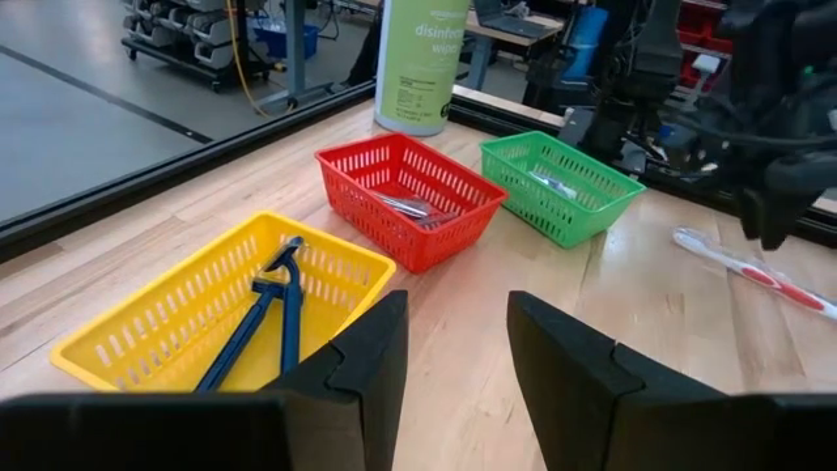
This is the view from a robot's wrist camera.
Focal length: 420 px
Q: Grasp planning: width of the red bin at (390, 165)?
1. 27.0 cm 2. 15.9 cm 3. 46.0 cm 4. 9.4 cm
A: 2
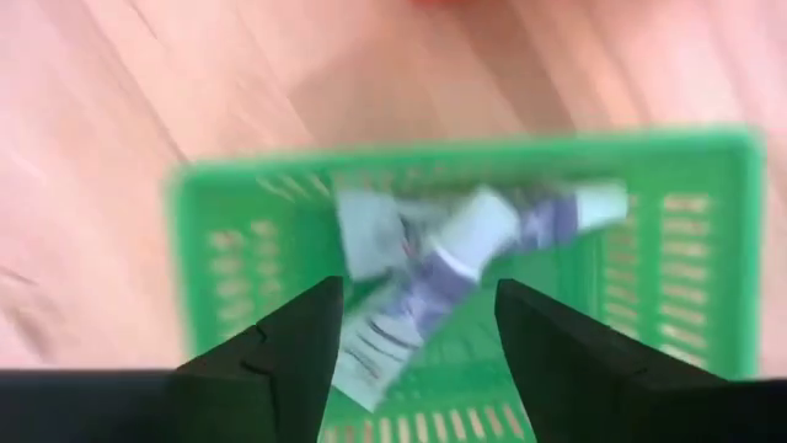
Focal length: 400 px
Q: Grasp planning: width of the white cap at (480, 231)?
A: 1.7 cm
